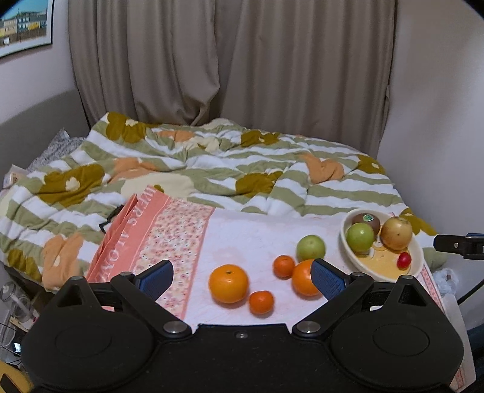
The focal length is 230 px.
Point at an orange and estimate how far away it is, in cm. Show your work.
Position in the image: (229, 280)
Endpoints: (222, 265), (235, 302)
Apparent size = √((235 - 222)² + (302 - 265)²) = 39 px
True size ≈ 5.6 cm
Distance = focal length · true size / apparent size = 230 · 5.6 / 39 = 33.0 cm
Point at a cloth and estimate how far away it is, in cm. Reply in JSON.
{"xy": [306, 67], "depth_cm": 113.8}
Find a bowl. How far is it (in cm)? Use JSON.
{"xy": [416, 251], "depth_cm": 37.2}
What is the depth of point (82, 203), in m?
0.75
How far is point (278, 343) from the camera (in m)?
0.06
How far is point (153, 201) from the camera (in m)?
0.50
